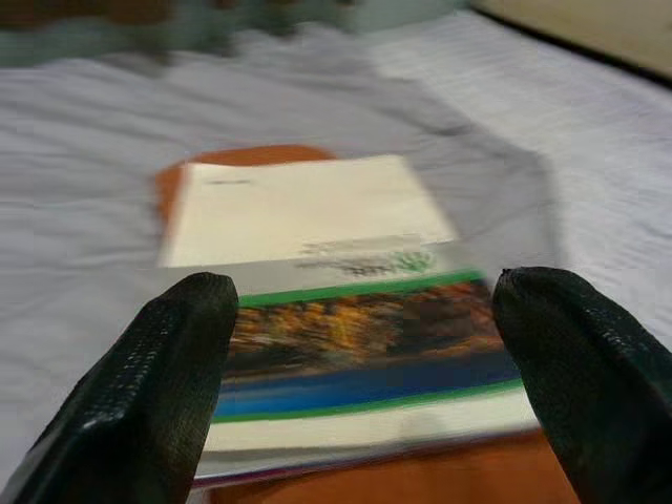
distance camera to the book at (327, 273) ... 277 millimetres
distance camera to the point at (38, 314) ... 415 millimetres
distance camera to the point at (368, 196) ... 358 millimetres
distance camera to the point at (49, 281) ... 446 millimetres
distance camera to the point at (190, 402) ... 73 millimetres
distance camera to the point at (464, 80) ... 856 millimetres
